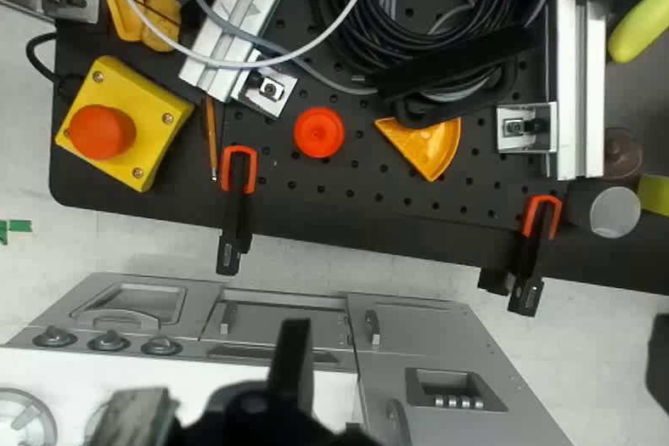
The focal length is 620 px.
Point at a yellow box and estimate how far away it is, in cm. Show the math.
Location: (117, 88)
Edge pixels: (76, 96), (167, 148)
Apparent size = sqrt((167 - 76)**2 + (148 - 96)**2) = 105 px
Actual size ~ 7.7 cm
Depth = focal length * actual size / apparent size = 620 * 7.7 / 105 = 45.5 cm
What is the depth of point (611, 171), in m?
0.544
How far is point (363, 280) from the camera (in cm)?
133.2
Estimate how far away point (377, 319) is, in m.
1.167
